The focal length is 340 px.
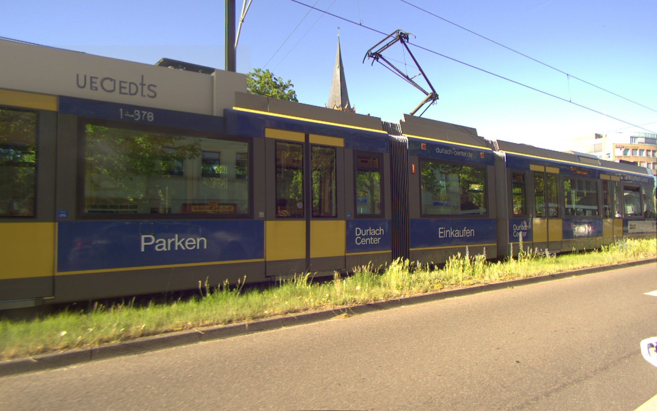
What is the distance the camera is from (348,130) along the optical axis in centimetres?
642

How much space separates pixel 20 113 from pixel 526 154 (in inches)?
423

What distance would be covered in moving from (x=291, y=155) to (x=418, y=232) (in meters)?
3.49

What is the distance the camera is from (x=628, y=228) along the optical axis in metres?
12.8

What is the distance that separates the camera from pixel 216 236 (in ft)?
16.7

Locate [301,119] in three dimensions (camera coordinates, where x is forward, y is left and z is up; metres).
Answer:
(5.88, 0.51, 1.49)

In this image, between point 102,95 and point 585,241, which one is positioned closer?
point 102,95

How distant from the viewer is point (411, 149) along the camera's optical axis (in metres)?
7.21

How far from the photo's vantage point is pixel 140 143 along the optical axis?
258 inches

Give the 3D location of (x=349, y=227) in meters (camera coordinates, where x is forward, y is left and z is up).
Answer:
(6.33, -0.35, -0.36)

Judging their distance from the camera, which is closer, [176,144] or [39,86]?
[39,86]

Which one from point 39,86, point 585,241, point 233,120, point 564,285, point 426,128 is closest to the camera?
point 39,86

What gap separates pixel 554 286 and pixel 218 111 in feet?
22.4

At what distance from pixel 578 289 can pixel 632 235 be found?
343 inches

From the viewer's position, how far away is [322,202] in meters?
6.07

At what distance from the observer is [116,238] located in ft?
14.5

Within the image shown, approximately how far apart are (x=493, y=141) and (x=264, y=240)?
683cm

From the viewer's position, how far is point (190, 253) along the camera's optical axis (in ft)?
16.1

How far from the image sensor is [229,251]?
17.0 feet

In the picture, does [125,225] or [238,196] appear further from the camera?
[238,196]

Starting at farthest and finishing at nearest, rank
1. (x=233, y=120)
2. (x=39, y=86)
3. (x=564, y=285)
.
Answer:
(x=564, y=285), (x=233, y=120), (x=39, y=86)

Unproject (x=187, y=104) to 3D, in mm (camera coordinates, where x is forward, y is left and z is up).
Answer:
(4989, 2126, 1474)

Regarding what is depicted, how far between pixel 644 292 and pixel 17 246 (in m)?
9.67
